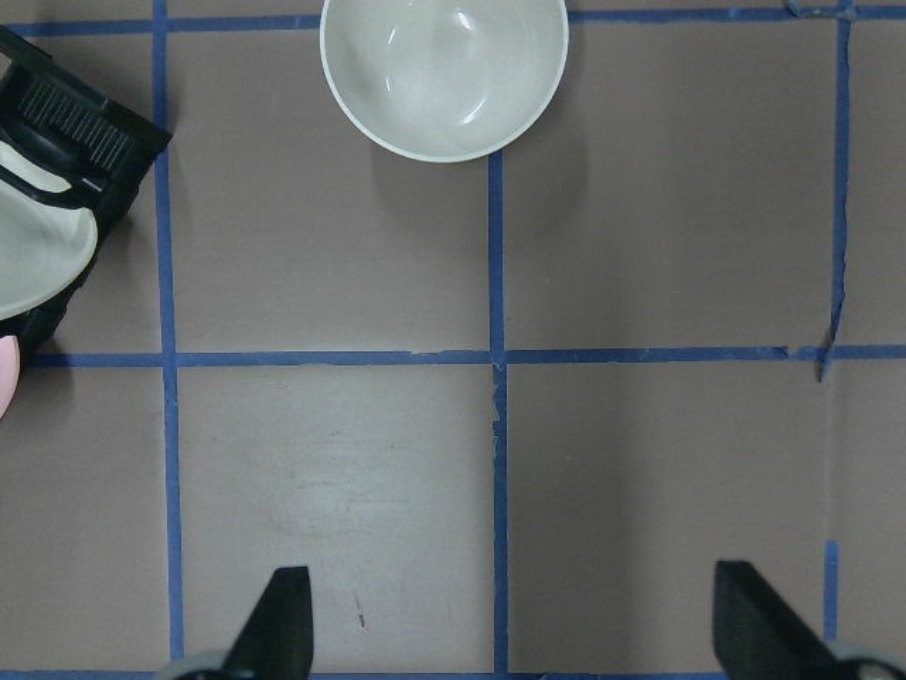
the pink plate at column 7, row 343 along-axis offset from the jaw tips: 29 centimeters
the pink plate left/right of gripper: left
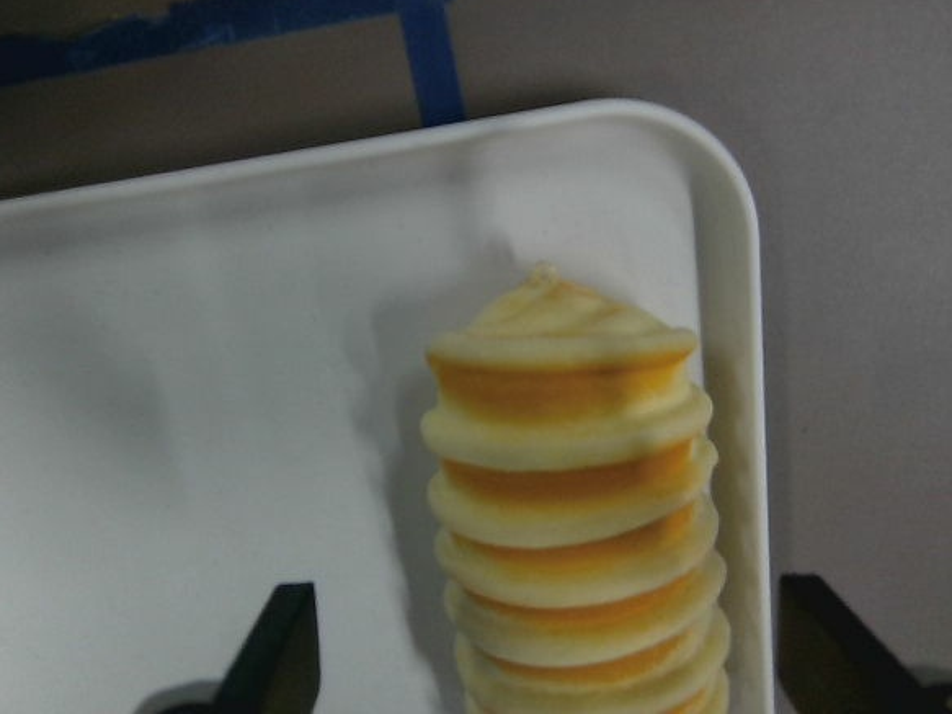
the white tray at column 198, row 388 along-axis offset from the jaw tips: 3 centimeters
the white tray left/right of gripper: left
